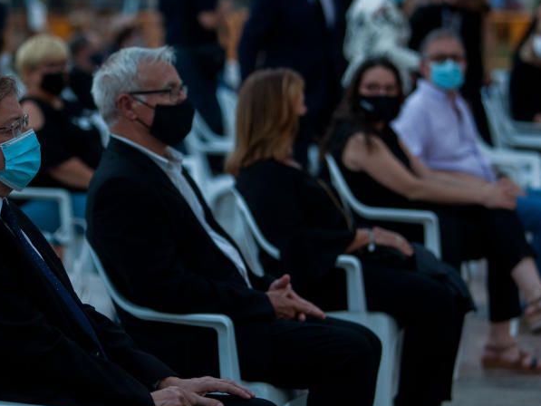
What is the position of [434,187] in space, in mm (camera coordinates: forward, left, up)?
(11971, -692, 67)

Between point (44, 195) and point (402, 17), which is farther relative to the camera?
point (402, 17)

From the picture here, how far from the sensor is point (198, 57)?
19.7m

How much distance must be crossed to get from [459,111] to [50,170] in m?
2.00

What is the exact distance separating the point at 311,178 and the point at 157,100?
4.31 feet

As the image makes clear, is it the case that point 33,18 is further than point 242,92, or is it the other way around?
point 33,18

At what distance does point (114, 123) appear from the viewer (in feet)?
29.1

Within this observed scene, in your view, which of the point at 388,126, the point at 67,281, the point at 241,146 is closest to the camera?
the point at 67,281

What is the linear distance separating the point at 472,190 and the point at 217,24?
7.84 meters

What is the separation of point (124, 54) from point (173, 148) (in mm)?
655

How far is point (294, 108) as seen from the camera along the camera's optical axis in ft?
33.0

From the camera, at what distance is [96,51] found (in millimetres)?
28019

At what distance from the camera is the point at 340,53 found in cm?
1828

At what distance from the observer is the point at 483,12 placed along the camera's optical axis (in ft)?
65.6

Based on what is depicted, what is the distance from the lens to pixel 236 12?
56349 mm

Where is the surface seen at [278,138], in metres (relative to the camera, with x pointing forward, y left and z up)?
(9.93, -0.03, 0.23)

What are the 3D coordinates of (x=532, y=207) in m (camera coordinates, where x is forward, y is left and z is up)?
(13.54, -1.25, -0.02)

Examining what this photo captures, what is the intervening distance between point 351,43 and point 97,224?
10.7 metres

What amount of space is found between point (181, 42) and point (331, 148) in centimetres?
806

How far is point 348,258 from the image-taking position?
10000mm

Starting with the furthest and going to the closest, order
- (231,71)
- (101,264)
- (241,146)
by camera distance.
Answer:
1. (231,71)
2. (241,146)
3. (101,264)

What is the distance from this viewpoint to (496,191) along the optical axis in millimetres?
12509
